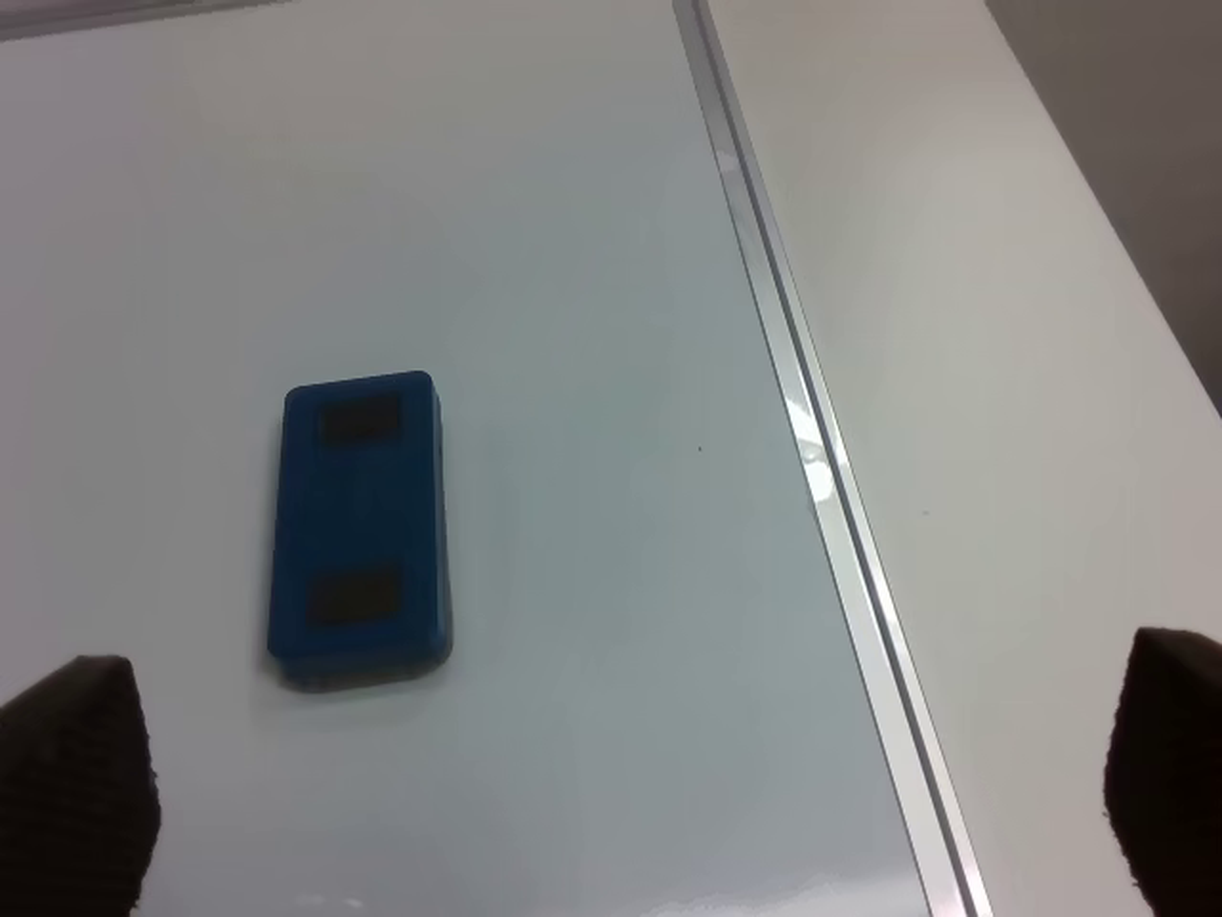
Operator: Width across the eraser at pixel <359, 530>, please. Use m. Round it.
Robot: I'd say 0.06 metres.
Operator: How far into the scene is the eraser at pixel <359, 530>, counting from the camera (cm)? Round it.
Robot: Depth: 38 centimetres.
